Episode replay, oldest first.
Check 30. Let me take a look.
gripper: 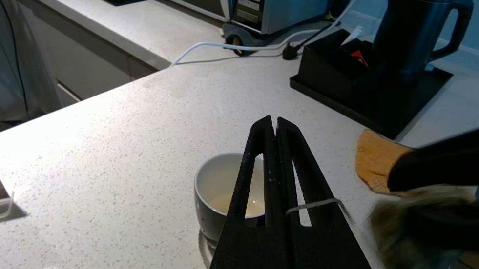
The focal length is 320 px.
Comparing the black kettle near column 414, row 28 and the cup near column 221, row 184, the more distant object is the black kettle.
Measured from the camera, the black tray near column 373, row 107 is 61.6 centimeters away.
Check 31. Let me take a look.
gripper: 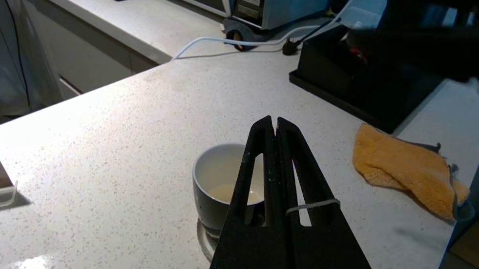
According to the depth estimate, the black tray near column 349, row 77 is 58.3 centimeters from the camera.
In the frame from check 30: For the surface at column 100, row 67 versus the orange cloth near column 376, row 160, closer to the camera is the orange cloth near column 376, row 160.
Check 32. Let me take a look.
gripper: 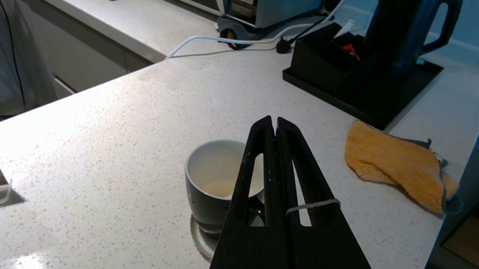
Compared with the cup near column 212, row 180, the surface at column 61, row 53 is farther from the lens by 89.4 centimeters.
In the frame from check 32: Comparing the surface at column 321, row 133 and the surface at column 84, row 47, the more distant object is the surface at column 84, row 47.
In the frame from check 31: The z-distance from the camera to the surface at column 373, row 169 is 47.3 centimeters.
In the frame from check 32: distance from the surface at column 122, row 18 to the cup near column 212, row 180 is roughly 71.2 centimeters
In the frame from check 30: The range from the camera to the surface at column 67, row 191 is 41.7 centimeters.
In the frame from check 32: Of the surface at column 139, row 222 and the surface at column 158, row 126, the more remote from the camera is the surface at column 158, row 126.
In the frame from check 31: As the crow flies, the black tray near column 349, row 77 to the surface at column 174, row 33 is 47.3 centimeters.
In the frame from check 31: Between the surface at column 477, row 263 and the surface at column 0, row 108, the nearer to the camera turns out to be the surface at column 477, row 263.
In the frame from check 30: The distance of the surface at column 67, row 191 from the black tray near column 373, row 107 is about 54.4 centimeters.
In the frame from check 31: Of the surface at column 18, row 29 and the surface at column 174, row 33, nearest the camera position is the surface at column 174, row 33.
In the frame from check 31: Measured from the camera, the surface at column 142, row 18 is 88.9 centimeters away.
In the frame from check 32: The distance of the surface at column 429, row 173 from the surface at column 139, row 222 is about 40.7 centimeters.
